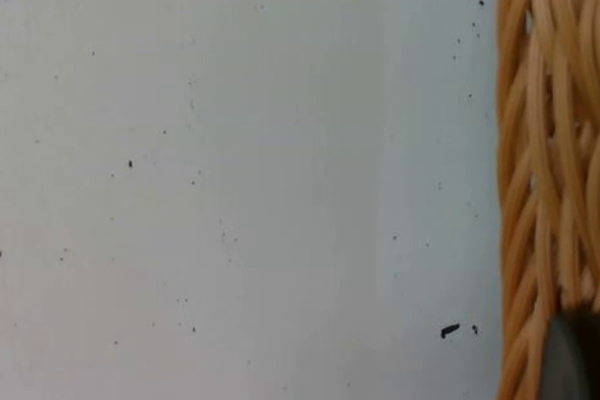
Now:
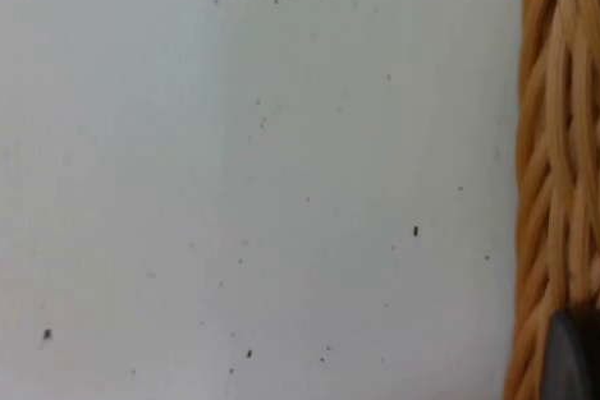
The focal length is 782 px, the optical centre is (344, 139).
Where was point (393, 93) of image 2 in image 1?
[97, 64]
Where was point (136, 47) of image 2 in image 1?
out of view
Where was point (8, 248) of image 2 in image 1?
out of view
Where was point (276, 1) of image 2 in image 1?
out of view
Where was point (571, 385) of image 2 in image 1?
on the gripper
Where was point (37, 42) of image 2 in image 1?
out of view
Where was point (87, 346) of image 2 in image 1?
out of view
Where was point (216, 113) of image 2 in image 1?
out of view
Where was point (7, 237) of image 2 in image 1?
out of view
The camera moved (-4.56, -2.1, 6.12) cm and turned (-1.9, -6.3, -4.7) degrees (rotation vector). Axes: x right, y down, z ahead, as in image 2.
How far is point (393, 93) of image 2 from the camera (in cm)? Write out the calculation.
Match in image 1: (97, 64)
Lens distortion: small
Corrected for the turn = (97, 64) rotated by (1.9, 6.3, 4.7) degrees = (196, 24)
Shift in x = 196 − 393 = -197 px
Pixels from centre = 196 − 344 = -148 px
Depth = (focal length × move right − pixels from centre × move ahead) ÷ shift = (782 × (-4.56) − (-148) × 6.12) ÷ (-197) = (-3565.92 − (-905.76)) ÷ (-197) = -2660.16 ÷ (-197) = 13.5 cm
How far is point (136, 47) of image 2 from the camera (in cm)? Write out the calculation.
Match in image 1: out of view, so can't triangulate
Estimated depth ≈ 11.5 cm
